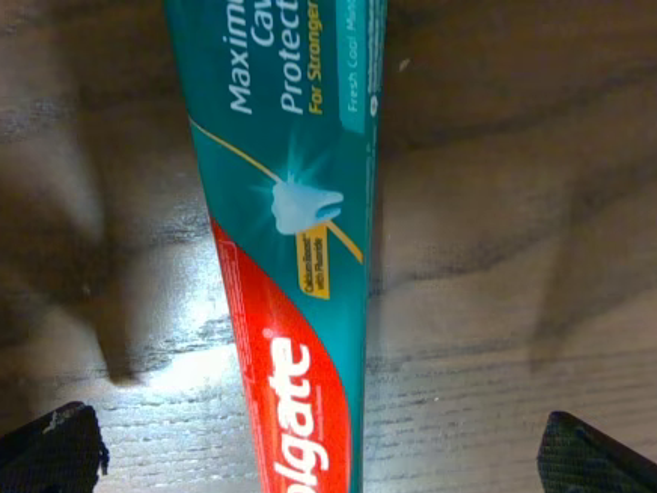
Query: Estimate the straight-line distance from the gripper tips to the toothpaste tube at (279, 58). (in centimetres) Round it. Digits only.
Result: 7
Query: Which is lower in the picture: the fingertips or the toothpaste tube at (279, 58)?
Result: the fingertips
